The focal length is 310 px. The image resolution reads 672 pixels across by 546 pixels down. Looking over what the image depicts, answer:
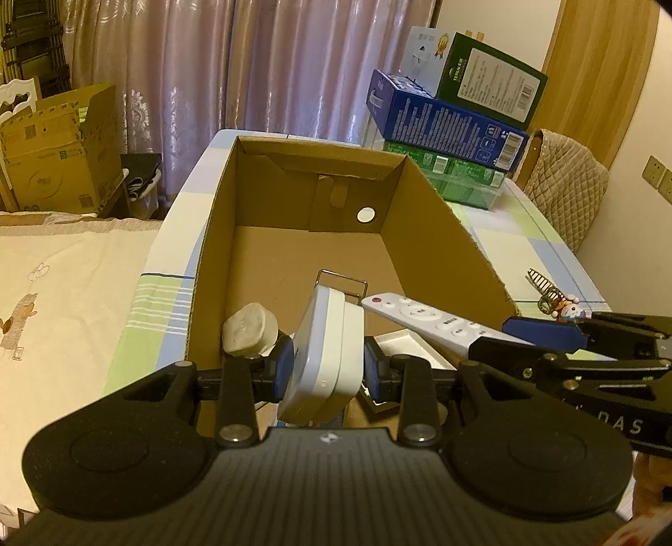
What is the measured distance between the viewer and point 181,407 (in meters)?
0.07

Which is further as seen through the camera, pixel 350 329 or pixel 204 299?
pixel 204 299

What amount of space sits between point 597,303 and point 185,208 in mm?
756

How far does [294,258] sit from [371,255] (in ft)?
0.34

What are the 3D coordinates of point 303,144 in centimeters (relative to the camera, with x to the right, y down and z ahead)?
(-2.9, -13.9, 34.0)

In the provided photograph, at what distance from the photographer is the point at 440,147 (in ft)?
1.64

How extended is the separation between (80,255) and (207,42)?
42.69 inches

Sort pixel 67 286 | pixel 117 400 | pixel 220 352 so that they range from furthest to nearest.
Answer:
pixel 67 286 → pixel 220 352 → pixel 117 400

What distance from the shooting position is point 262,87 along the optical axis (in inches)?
49.61

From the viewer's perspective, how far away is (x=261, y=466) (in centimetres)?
4.9

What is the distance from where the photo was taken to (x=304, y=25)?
109.5 centimetres

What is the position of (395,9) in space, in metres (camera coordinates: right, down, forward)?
(0.304, -1.169, 1.050)

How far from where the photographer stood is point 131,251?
695 mm

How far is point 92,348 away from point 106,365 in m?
0.06

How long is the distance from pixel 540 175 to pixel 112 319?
1.12 m

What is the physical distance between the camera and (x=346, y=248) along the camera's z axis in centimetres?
41.8

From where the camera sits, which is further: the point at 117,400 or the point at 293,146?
the point at 293,146

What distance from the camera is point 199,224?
399 millimetres

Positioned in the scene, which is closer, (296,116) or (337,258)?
(337,258)

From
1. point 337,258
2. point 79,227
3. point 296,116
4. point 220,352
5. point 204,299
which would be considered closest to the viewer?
point 204,299

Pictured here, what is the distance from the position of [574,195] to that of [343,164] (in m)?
0.86

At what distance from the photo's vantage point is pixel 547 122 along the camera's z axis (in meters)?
0.65

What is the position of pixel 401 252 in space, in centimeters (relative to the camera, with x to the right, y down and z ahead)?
(9.1, -1.7, 38.7)
